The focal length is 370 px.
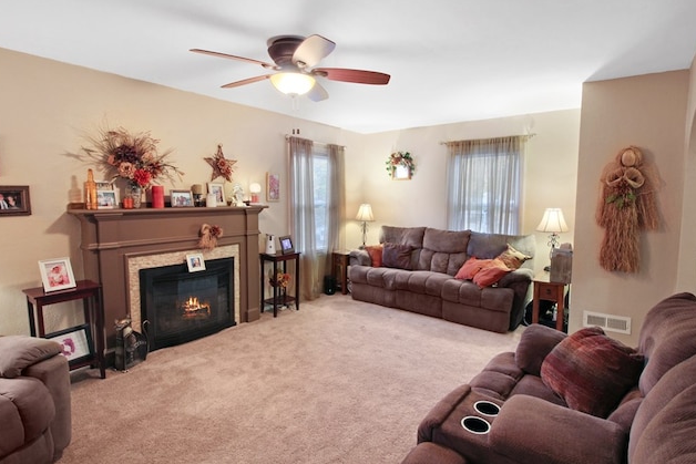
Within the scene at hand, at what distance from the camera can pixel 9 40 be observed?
2565 millimetres

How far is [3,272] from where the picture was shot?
2784mm

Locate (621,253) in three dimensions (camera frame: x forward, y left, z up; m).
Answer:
(3.26, -2.40, -0.19)

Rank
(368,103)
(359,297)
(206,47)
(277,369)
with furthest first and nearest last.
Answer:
1. (359,297)
2. (368,103)
3. (277,369)
4. (206,47)

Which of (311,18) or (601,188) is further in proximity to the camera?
(601,188)

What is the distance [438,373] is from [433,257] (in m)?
2.23

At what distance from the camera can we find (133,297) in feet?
11.1

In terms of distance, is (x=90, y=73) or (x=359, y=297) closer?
(x=90, y=73)

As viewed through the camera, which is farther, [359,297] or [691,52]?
[359,297]

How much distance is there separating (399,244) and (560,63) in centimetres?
315

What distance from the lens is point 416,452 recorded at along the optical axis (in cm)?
141

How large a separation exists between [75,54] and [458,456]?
3624 mm

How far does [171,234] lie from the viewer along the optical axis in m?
3.61

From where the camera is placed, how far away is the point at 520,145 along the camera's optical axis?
15.4 ft

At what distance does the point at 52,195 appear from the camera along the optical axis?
118 inches

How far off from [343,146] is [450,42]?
326 centimetres

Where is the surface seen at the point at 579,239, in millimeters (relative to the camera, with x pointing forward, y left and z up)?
(3531, -2205, -74)

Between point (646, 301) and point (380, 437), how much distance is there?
2.73 m

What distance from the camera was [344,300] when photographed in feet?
17.3

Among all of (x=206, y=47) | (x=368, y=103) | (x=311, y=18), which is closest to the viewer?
(x=311, y=18)

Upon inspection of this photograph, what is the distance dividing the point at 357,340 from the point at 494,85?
285 centimetres

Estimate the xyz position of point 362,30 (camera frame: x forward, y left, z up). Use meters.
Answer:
(2.36, -0.10, 1.29)

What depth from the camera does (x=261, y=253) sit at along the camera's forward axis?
15.2 feet
